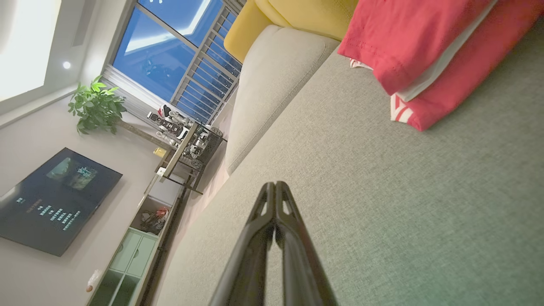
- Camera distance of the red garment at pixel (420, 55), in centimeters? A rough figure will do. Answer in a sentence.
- I'd estimate 14 cm.
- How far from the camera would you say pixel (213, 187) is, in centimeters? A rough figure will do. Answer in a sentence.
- It's roughly 213 cm from the lens.
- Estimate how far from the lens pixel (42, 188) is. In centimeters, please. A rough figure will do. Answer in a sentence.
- The depth is 209 cm.
